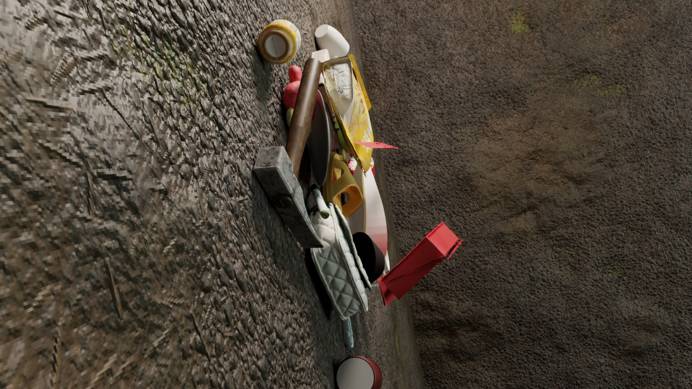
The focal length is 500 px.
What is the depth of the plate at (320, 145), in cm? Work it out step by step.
Endpoints: (319, 92), (319, 186)
Real span: about 17.6 cm
Apparent span = 186 - 92 = 94 px
Depth = focal length * real span / apparent span = 500 * 17.6 / 94 = 93.6 cm
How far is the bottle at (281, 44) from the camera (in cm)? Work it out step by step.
Endpoints: (279, 19), (279, 64)
Real span: about 7.3 cm
Apparent span = 64 - 19 = 45 px
Depth = focal length * real span / apparent span = 500 * 7.3 / 45 = 81.1 cm
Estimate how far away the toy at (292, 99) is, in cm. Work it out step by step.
Endpoints: (298, 67), (286, 123)
Real span: about 10.3 cm
Apparent span = sqrt((298 - 286)^2 + (123 - 67)^2) = 57 px
Depth = focal length * real span / apparent span = 500 * 10.3 / 57 = 90.4 cm
